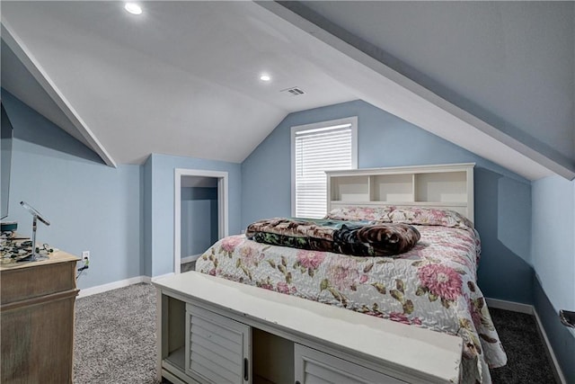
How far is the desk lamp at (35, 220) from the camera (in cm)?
141.8
